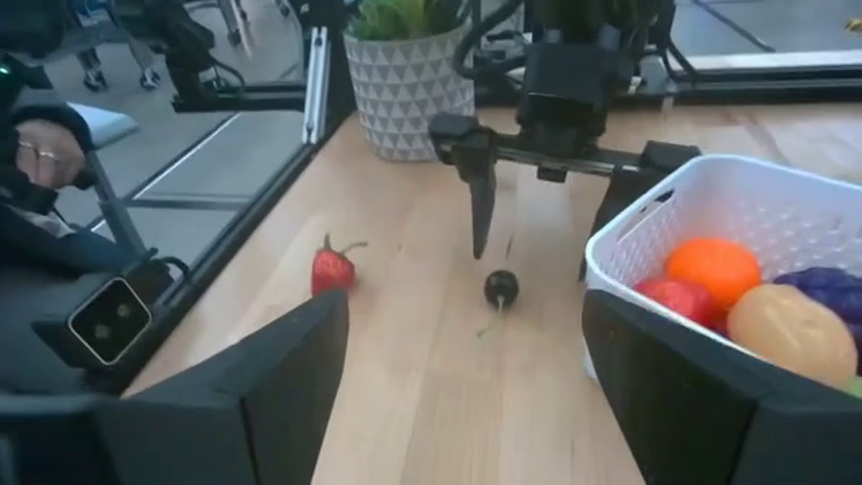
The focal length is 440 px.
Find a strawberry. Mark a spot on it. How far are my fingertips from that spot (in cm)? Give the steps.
Where the fingertips would meet: at (471, 313), depth ~ 10.9 cm
Strawberry: at (333, 270), depth ~ 31.2 cm
Ahead = object depth - fingertip depth = 31.2 - 10.9 = 20.3 cm
Right of the fingertips ~ -7.9 cm
Down from the fingertips ~ 0.3 cm
Total distance = sqrt(ahead**2 + right**2 + down**2) = sqrt(20.3**2 + (-7.9)**2 + 0.3**2) = 21.8 cm
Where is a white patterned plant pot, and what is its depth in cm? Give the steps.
Position in the image: (408, 86)
Opposite edges: (407, 41), (416, 161)
Size in the image = sqrt((416 - 407)**2 + (161 - 41)**2) = 120 px
Physical size ~ 12.1 cm
Distance = focal length * physical size / size in the image = 440 * 12.1 / 120 = 44.4 cm
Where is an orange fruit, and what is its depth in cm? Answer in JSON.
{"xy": [710, 262], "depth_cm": 25.7}
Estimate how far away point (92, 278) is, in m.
0.279
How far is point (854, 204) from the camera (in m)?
0.232
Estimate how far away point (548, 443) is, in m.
0.225
